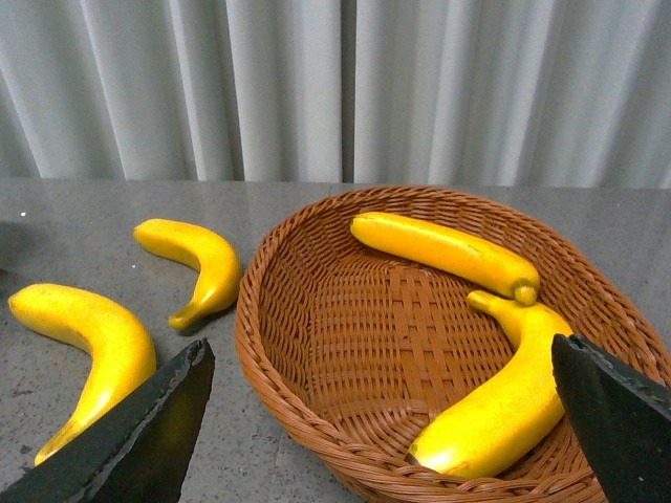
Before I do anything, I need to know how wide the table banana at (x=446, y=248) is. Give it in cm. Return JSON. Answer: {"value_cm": 3.9}
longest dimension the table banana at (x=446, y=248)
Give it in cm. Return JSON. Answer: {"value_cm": 18.0}
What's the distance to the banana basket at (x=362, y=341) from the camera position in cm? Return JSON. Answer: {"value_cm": 32.3}
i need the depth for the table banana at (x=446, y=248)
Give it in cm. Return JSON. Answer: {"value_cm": 38.3}
